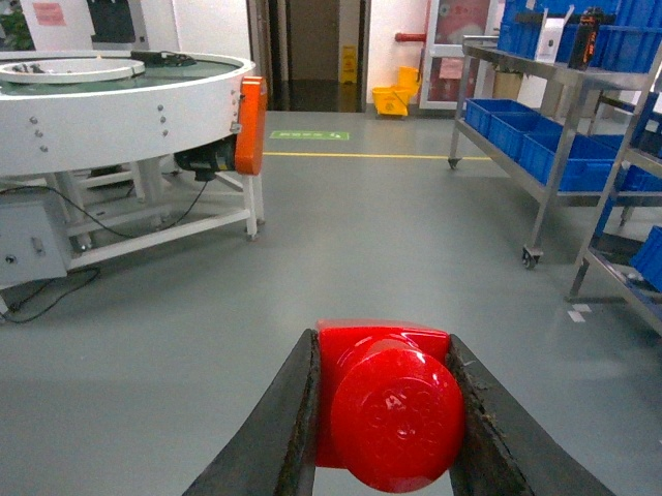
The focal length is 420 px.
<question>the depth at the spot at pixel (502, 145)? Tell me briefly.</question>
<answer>Its depth is about 7.9 ft.</answer>
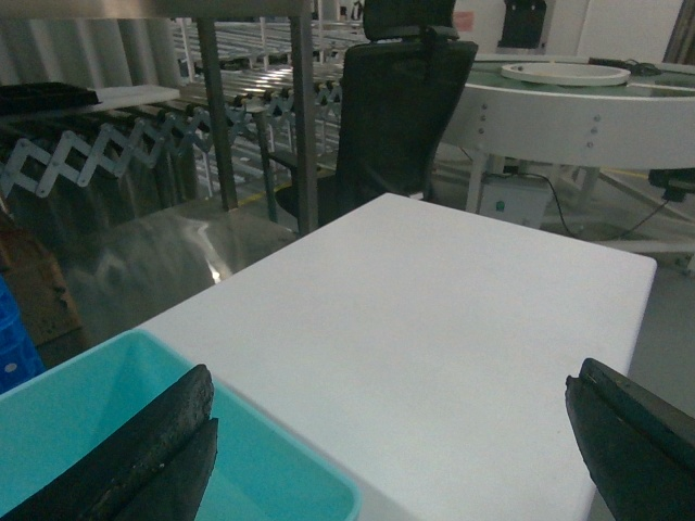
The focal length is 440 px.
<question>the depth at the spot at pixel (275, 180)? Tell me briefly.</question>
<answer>Its depth is about 6.0 ft.</answer>
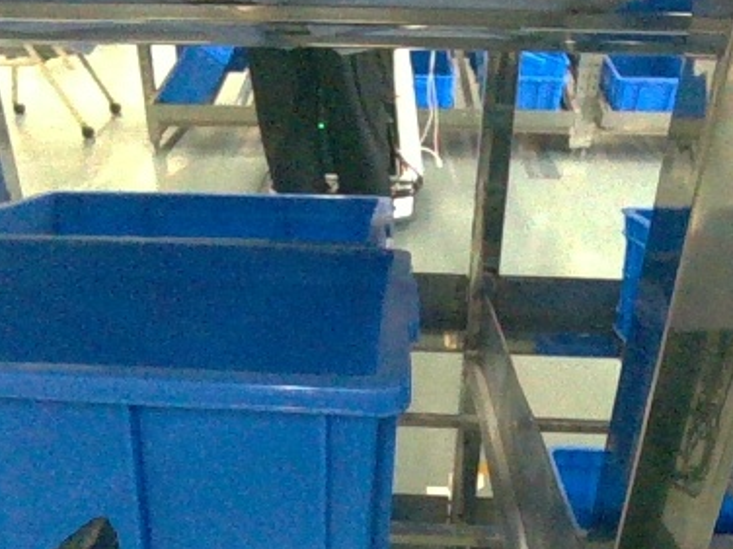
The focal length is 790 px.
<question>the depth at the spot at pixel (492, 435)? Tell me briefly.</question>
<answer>Its depth is about 2.6 ft.</answer>
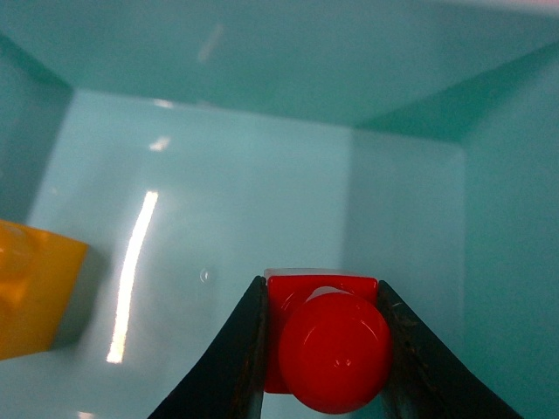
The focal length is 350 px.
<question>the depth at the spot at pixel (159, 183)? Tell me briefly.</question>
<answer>Its depth is about 0.8 ft.</answer>
